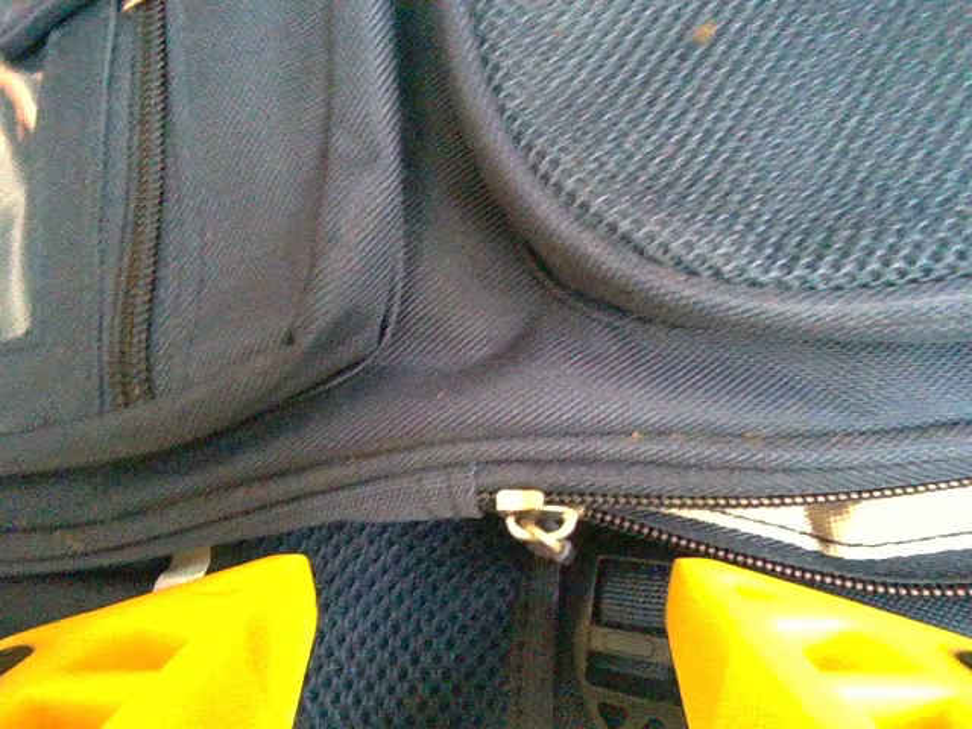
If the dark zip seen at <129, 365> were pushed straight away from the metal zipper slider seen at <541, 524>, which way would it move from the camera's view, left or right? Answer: left
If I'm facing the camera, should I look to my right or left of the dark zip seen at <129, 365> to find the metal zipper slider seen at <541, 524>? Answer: left
